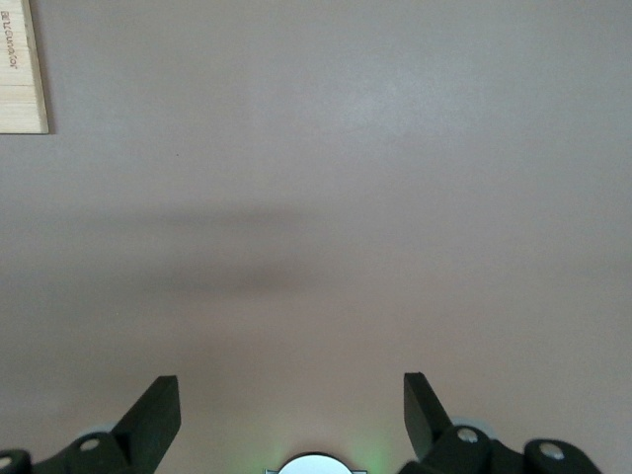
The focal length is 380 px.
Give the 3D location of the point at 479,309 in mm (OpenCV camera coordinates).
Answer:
(259, 114, 612)

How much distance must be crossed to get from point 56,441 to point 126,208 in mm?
449

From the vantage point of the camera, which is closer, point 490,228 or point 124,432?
point 124,432

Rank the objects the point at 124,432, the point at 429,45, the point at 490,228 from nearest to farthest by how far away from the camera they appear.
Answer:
the point at 124,432 < the point at 429,45 < the point at 490,228

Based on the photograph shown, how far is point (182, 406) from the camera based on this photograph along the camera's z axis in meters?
0.65

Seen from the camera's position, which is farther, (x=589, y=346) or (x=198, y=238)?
(x=589, y=346)

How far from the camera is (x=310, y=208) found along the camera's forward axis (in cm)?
57.5

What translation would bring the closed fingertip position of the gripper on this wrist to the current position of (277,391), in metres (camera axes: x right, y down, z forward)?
(-0.058, 0.200, 0.482)

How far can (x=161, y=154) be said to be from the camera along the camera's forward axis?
557mm

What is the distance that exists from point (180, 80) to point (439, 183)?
0.40 meters

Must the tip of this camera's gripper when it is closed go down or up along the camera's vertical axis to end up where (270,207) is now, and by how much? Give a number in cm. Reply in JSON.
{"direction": "up", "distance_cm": 10.6}

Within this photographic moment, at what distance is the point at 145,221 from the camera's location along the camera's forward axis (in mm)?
580

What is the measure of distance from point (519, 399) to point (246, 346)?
47.4 centimetres

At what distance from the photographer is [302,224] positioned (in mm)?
580

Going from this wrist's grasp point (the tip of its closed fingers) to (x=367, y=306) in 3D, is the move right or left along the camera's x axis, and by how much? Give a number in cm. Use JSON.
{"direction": "right", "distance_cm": 9.0}

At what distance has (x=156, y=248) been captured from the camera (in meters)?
0.59

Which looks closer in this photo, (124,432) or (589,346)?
(124,432)

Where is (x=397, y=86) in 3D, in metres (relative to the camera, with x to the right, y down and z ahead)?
(0.111, -0.214, 0.535)

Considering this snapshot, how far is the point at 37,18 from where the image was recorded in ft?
1.69

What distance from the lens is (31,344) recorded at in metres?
0.63

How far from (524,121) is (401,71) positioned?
19.3 cm

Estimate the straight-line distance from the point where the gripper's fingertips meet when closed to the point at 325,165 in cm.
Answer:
43.1

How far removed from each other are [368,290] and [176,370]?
34.8 cm

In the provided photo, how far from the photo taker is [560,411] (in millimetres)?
653

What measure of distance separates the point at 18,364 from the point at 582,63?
987 mm

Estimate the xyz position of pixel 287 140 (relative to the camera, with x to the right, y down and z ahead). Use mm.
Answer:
(-44, -141, 552)

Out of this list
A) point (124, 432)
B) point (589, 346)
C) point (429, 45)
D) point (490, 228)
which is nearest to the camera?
point (124, 432)
